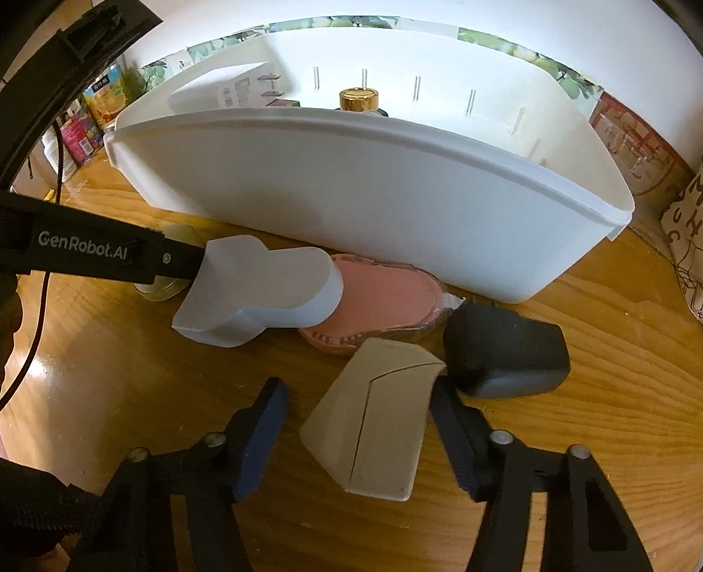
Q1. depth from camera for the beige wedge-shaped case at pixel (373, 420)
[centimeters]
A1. Estimated at 9.2cm.

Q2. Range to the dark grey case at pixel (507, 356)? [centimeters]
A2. Close to 9.4cm.

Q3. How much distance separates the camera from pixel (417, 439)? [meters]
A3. 0.087m from the camera.

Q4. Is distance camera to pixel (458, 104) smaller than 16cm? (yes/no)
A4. No.

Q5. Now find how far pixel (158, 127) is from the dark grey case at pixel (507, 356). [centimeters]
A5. About 19.0cm, straight-line.

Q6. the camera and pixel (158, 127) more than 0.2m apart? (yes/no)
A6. No.

